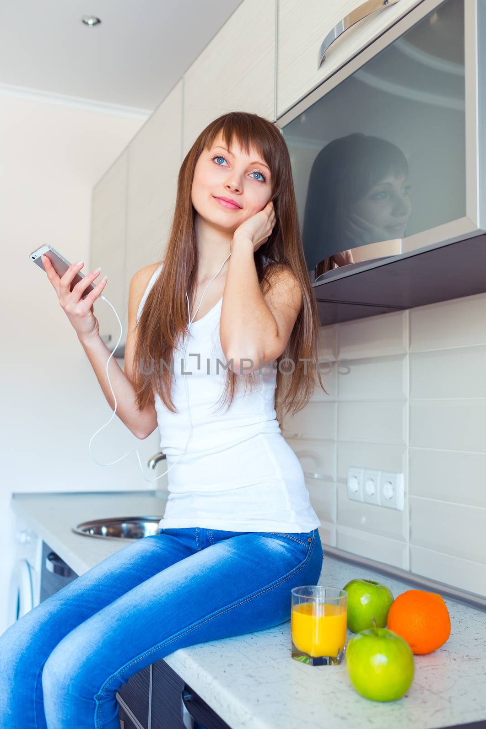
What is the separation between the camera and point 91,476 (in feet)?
8.56

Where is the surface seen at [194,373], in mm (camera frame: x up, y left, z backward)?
(-14, 80, -1078)

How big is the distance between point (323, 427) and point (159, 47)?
1506mm

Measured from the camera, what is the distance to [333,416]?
1589 millimetres

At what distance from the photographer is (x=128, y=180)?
231cm

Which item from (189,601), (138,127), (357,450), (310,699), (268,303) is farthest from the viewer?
(138,127)

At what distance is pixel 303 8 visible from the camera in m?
1.17

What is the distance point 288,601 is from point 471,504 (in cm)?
43

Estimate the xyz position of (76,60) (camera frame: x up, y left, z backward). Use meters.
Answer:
(1.10, 0.60, -2.38)

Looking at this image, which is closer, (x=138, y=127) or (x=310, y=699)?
(x=310, y=699)

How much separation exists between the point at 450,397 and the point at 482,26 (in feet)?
2.16

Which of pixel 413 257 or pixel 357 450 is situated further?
pixel 357 450

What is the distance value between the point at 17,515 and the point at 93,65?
166 cm

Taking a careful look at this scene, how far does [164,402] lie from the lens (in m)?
1.09

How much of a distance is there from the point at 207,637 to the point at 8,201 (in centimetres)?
215

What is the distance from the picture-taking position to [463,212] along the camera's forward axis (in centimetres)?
80

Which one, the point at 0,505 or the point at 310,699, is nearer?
the point at 310,699

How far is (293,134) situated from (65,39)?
1389 mm

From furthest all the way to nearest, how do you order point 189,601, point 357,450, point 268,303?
point 357,450
point 268,303
point 189,601

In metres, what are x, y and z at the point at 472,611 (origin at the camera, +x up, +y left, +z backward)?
(-0.42, -0.39, -1.11)

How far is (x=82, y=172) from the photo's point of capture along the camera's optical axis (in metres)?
2.70

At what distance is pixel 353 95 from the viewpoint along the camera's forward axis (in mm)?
1045

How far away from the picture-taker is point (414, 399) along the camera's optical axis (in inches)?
52.2
